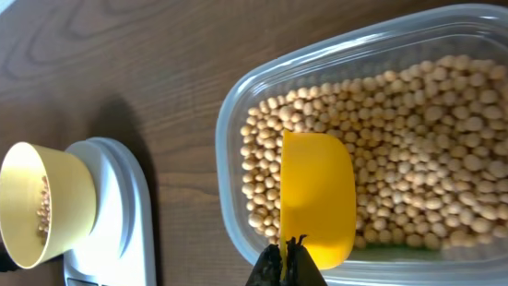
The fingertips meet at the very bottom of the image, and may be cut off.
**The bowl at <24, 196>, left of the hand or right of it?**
left

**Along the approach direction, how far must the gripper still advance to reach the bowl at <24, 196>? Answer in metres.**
0.201

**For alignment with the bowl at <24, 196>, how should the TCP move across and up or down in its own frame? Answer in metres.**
0.270 to the left, 0.092 down

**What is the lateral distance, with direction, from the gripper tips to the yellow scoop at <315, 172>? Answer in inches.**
0.6 to the right

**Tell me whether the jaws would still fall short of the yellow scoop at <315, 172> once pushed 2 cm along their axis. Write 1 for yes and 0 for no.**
1

